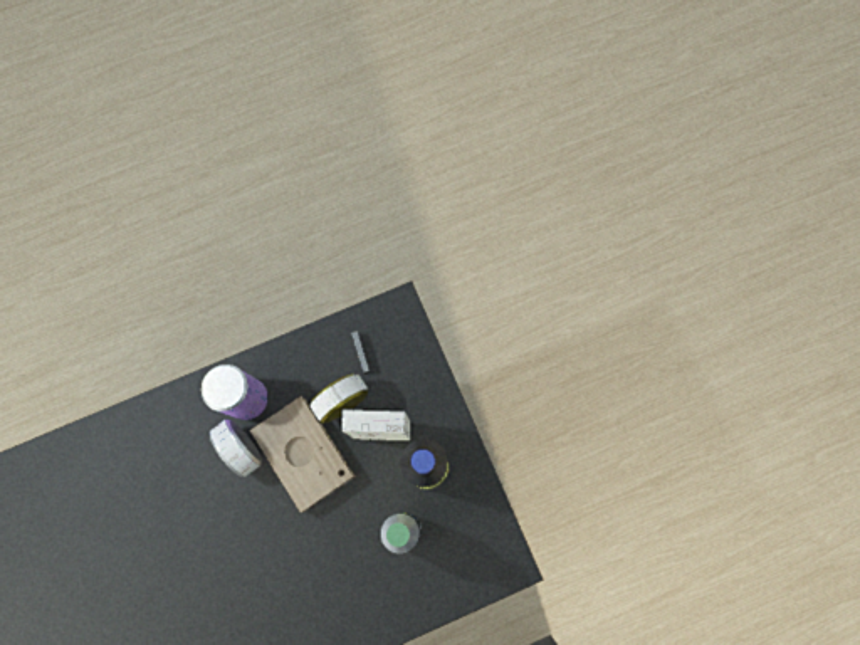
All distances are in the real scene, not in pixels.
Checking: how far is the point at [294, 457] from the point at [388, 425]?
Roughly 18.8 cm.
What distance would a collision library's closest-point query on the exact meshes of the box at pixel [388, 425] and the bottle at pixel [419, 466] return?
Roughly 1.4 cm.
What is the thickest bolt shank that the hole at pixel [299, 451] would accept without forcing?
Roughly 4.5 cm.
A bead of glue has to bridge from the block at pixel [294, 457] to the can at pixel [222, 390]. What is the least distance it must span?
Roughly 1.9 cm.
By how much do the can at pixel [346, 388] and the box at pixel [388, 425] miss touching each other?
Roughly 1.7 cm.
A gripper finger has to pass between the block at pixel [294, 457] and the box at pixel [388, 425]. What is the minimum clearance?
Roughly 3.1 cm.
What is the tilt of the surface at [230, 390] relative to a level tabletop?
Roughly 1°.
